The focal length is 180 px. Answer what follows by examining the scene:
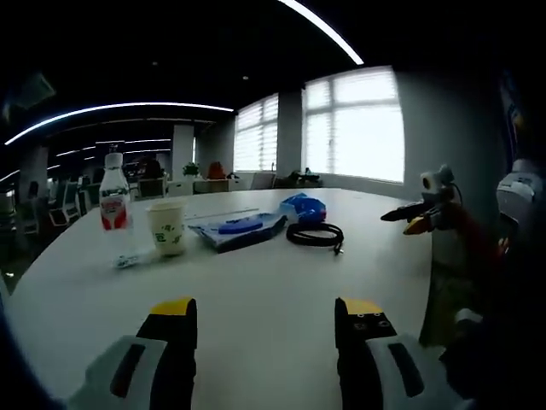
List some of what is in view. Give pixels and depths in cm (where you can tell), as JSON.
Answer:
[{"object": "water bottle", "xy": [113, 207]}, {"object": "white table", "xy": [256, 290], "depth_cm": 20.5}, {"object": "paper cup", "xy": [166, 227], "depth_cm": 24.8}]

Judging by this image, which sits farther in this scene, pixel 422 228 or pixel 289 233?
pixel 289 233

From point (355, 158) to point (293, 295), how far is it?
8.362ft

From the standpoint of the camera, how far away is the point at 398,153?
174.3 cm

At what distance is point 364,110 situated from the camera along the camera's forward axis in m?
1.990

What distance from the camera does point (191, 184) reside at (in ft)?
10.267

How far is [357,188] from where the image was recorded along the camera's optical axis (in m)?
2.257

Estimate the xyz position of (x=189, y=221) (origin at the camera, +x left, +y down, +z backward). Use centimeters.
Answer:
(24.4, 1.8, -49.4)

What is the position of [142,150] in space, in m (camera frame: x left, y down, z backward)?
(3.942, -1.969, -4.188)

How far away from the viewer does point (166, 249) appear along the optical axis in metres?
0.260

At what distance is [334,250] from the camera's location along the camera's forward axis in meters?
0.310

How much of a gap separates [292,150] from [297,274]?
3.215 meters

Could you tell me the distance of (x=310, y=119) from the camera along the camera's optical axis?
2800 millimetres

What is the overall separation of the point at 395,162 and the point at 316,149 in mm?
1378

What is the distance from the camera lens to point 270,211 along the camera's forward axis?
2.143ft

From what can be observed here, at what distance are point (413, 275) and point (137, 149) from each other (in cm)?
610.1

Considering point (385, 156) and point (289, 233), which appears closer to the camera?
point (289, 233)

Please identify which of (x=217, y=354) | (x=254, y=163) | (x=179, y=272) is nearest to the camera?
(x=217, y=354)
